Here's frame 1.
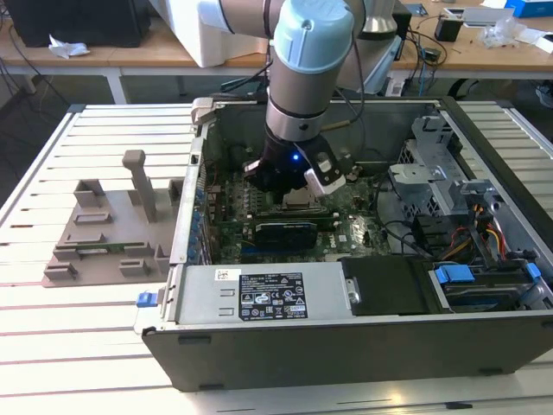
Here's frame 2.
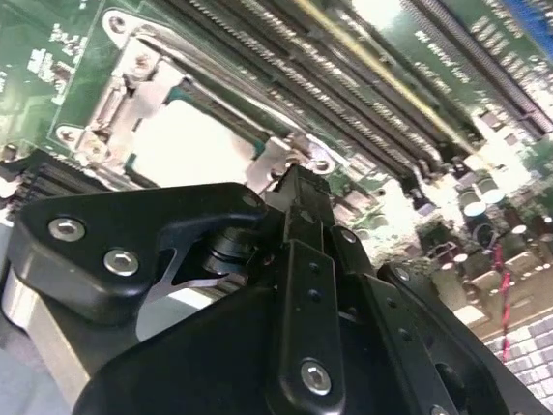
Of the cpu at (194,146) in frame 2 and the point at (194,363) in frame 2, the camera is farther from the cpu at (194,146) in frame 2.
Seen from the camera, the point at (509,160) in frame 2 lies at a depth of 6 inches.
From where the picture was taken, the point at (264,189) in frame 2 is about 7 inches away.
